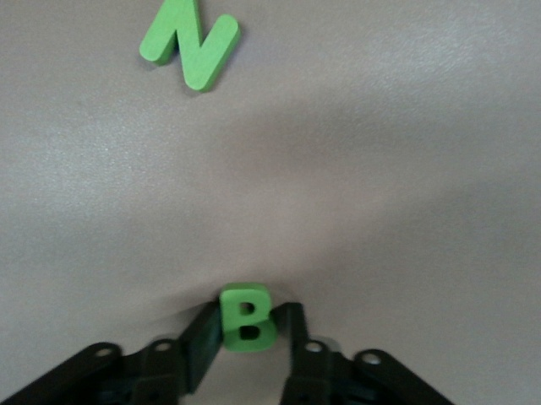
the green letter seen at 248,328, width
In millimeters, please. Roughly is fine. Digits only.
20
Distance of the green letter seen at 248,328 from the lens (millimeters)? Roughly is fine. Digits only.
149
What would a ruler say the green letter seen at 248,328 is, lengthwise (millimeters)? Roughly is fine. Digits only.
30
